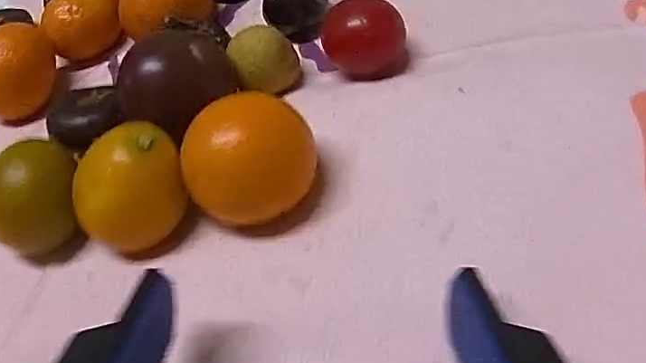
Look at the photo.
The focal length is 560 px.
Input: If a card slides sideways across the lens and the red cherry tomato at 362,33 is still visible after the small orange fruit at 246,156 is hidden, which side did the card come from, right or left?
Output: Left.
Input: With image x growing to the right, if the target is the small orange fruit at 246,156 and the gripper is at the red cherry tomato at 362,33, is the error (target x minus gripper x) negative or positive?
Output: Negative.
